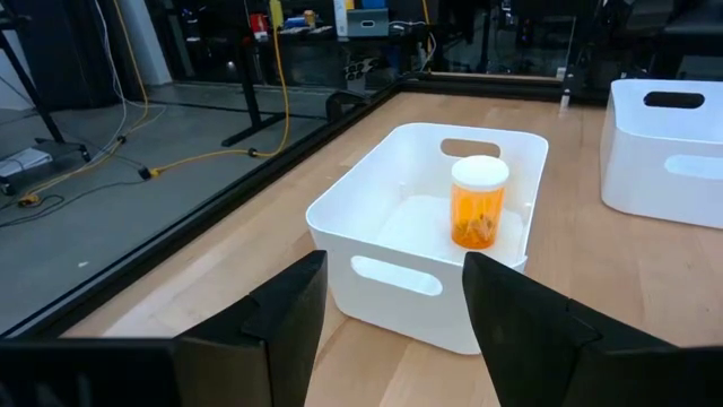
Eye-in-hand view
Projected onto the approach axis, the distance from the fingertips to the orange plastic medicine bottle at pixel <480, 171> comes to eight inches.
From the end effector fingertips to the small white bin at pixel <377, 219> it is nine inches.
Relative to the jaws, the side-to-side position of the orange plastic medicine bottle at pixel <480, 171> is three inches to the right.
